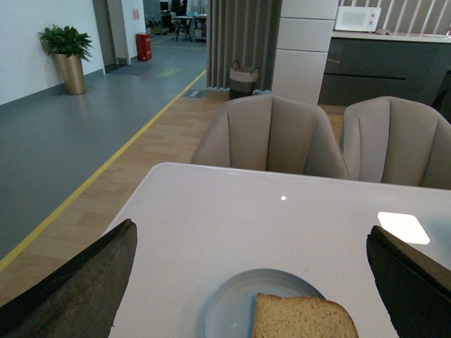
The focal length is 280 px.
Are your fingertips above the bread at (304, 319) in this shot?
Yes.
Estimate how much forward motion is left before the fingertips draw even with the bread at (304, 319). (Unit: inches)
6.4 inches.
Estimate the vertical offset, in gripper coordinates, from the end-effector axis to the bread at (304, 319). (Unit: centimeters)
Down: 31.0 centimeters.
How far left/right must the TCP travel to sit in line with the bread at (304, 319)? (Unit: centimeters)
Right: 10.5 centimeters.
